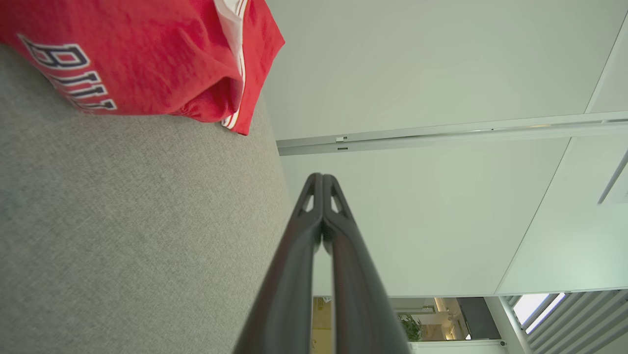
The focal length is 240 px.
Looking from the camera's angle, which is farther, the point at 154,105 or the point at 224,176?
the point at 224,176

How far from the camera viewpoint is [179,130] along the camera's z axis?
17.1 centimetres

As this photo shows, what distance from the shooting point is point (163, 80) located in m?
0.114

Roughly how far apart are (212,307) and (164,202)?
104 mm

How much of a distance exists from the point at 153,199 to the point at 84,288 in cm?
5.8

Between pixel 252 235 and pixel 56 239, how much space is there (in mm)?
195

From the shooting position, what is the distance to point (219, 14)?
153mm

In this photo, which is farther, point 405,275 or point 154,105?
point 405,275

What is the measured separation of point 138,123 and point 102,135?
24 millimetres

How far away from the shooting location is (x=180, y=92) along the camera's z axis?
11.8cm

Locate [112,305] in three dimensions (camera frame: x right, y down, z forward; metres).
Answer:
(-0.105, 0.061, 0.117)

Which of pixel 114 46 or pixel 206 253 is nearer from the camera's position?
pixel 114 46

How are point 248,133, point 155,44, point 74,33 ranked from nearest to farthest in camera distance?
point 74,33, point 155,44, point 248,133

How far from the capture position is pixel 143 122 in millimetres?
142

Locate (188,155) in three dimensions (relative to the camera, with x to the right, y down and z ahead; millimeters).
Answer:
(-97, -24, 179)

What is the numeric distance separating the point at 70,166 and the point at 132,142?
35 mm

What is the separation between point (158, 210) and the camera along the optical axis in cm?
15.2

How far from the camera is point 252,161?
0.296 m

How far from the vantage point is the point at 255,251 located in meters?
0.291

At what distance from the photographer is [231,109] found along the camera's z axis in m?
0.204

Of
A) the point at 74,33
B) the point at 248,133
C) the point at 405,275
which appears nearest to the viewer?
the point at 74,33

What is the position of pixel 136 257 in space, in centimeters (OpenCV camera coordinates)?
(-10.3, 4.1, 13.4)
